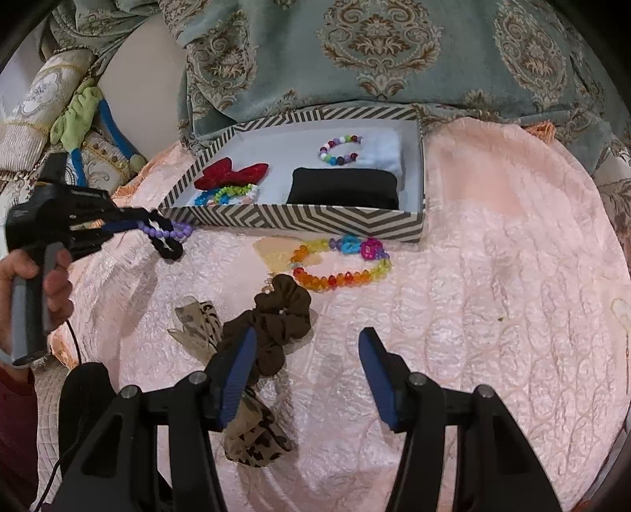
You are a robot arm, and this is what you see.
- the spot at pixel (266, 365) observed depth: 0.144 metres
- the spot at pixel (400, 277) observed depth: 0.171 metres
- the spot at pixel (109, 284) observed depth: 0.268 metres
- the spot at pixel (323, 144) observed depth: 0.310 metres
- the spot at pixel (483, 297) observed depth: 0.139 metres
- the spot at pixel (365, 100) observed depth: 0.321 metres
